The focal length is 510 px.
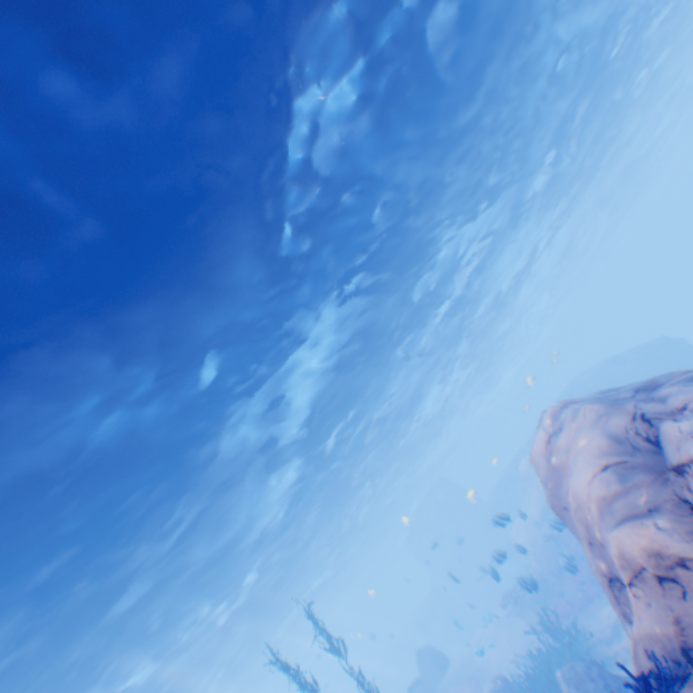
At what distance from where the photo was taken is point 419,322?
24.7 m

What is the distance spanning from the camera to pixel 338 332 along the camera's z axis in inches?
716

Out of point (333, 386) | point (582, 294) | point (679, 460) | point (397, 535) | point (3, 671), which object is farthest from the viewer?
point (582, 294)

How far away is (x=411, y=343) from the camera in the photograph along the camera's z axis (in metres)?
25.6

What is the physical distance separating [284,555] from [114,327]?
2389cm

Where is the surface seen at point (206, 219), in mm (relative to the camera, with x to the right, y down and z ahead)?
(-2889, -2617, 10105)

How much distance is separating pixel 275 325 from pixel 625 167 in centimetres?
4075

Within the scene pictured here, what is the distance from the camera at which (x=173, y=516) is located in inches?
648

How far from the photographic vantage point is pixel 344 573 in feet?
170

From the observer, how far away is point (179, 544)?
59.4 feet

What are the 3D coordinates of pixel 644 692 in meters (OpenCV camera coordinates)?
(2.89, 3.37, 5.40)

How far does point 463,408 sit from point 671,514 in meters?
45.3

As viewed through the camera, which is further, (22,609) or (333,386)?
(333,386)

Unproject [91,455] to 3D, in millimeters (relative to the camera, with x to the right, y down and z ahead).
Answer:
(-5980, 2536, 11530)

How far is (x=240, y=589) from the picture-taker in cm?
2702

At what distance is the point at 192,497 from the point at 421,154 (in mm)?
13189

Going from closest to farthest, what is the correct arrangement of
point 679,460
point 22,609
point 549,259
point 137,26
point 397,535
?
point 679,460, point 137,26, point 22,609, point 549,259, point 397,535

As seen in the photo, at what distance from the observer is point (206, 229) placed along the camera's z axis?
10.3 m

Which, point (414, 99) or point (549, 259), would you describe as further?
point (549, 259)

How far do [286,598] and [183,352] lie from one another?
31009 mm

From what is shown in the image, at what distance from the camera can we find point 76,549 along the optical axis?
13262mm

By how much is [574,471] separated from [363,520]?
3835 cm

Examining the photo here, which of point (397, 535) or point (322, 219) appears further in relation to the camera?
point (397, 535)
